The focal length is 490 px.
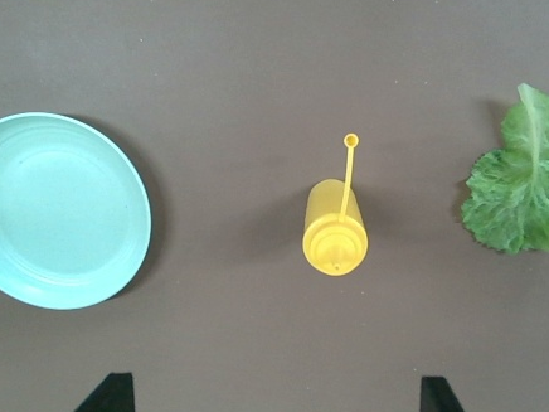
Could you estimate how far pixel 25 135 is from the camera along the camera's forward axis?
0.488m

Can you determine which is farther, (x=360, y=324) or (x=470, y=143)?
(x=360, y=324)

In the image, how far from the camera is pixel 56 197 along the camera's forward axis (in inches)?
20.00

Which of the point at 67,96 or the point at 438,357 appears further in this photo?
the point at 438,357

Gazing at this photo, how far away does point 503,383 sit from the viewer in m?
0.521

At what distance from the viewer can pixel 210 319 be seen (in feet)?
1.745

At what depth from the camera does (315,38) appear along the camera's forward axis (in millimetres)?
454

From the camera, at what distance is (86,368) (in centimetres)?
56.0

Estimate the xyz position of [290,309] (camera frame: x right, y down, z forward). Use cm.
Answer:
(1.7, 11.0, 52.1)

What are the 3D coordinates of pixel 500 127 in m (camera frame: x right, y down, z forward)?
(0.220, -0.076, 0.458)

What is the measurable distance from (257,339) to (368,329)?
121 millimetres

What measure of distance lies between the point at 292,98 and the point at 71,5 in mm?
222

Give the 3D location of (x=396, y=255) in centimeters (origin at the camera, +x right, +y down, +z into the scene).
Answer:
(12.6, 5.1, 49.6)

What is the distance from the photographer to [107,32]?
47.0 cm

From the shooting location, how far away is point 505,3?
16.95 inches

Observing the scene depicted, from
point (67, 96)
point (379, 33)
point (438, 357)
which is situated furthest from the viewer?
point (438, 357)

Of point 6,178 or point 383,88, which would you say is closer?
point 383,88

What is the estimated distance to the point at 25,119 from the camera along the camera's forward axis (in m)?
0.475

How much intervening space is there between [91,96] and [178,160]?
10.2cm

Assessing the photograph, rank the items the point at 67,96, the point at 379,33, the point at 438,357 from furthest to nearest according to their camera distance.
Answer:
the point at 438,357 > the point at 67,96 > the point at 379,33

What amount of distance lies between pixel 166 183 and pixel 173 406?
25.9 cm

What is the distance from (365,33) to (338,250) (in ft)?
0.732

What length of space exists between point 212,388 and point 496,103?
42.7 centimetres
